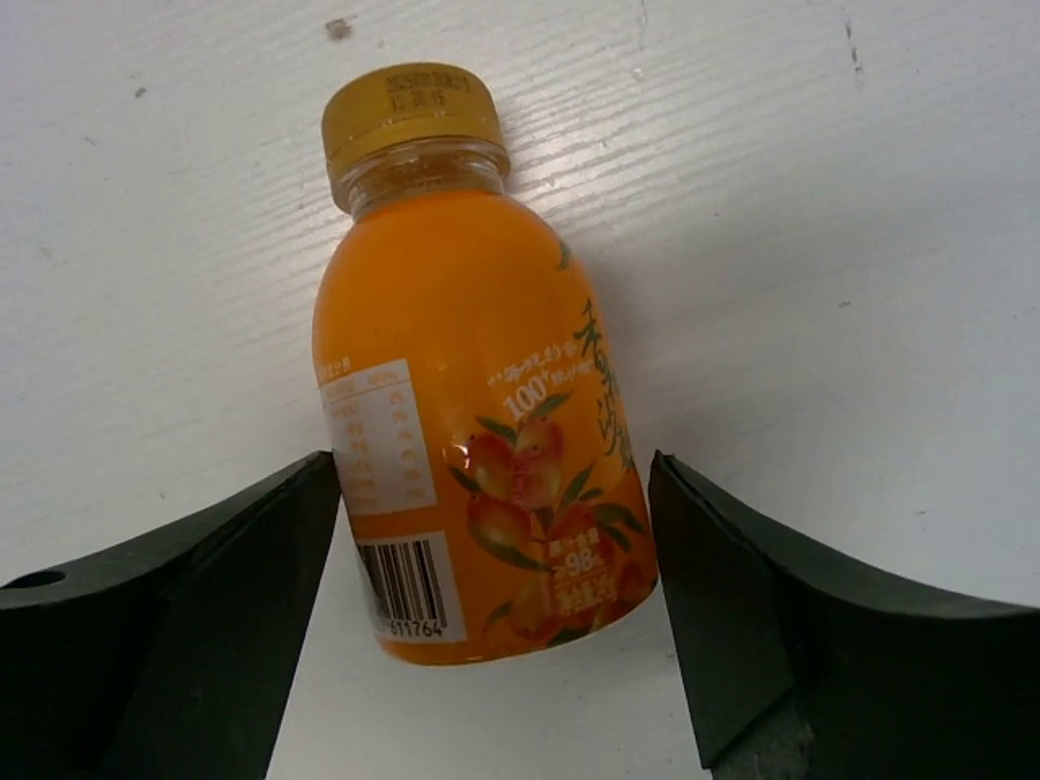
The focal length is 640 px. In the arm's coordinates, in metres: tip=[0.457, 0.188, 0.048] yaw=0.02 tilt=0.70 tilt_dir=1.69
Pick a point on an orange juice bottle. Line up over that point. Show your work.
Orange juice bottle: at (493, 491)
Where the gripper would land: (493, 470)
Error right in the picture ≈ 0.005 m
Error up in the picture ≈ 0.009 m, after correcting for the viewing angle (in raw pixels, the point is below the landing spot)
Picture right, in the arm's axes = (cos(yaw), sin(yaw)) = (cos(0.02), sin(0.02)) = (1.000, 0.020)
Picture up, in the arm's axes = (-sin(yaw), cos(yaw)) = (-0.020, 1.000)
Move = error right × picture right + error up × picture up = 0.005 × (1.000, 0.020) + 0.009 × (-0.020, 1.000) = (0.005, 0.009) m
Goal = tip + move = (0.457, 0.188) + (0.005, 0.009) = (0.462, 0.197) m
Length of the move = √(0.005² + 0.009²) = 0.010 m
Lined up already (within 0.02 m)? 0.010 < 0.02, so yes
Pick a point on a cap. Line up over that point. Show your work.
Cap: at (416, 101)
Where the gripper would land: (493, 470)
Error right in the picture ≈ -0.012 m
Error up in the picture ≈ 0.077 m
Picture right, in the arm's axes = (cos(yaw), sin(yaw)) = (cos(0.02), sin(0.02)) = (1.000, 0.020)
Picture up, in the arm's axes = (-sin(yaw), cos(yaw)) = (-0.020, 1.000)
Move = error right × picture right + error up × picture up = -0.012 × (1.000, 0.020) + 0.077 × (-0.020, 1.000) = (-0.014, 0.077) m
Goal = tip + move = (0.457, 0.188) + (-0.014, 0.077) = (0.443, 0.265) m
Length of the move = √((-0.014)² + 0.077²) = 0.078 m
Lined up already (within 0.02 m)? 0.078 ≥ 0.02, so no
